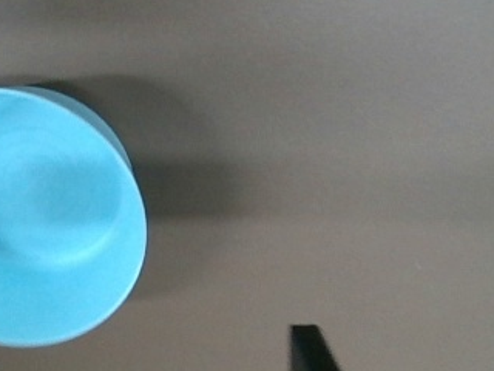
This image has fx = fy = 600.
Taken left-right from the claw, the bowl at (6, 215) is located 0.08 meters left.
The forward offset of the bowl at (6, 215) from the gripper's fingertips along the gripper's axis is 0.14 meters.
